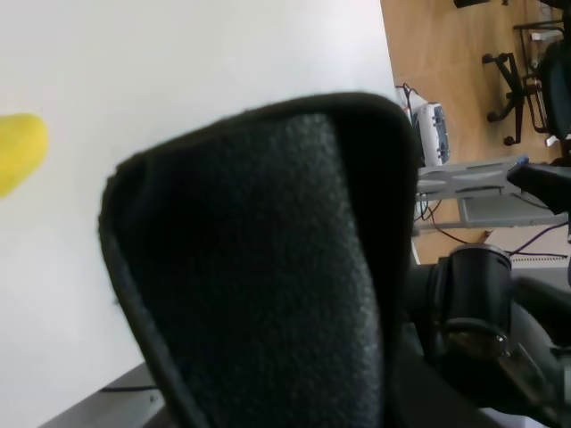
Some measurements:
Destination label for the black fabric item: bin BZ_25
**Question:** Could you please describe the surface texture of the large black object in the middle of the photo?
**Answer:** Fuzzy and fabric-like

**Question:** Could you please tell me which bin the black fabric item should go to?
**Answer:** Bin BZ_25

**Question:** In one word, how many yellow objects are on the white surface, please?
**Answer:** One

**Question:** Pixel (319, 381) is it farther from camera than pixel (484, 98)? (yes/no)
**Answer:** No

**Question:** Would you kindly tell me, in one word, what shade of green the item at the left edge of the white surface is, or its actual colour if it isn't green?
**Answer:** Yellow

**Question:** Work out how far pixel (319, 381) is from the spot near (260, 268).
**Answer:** Roughly 17 mm

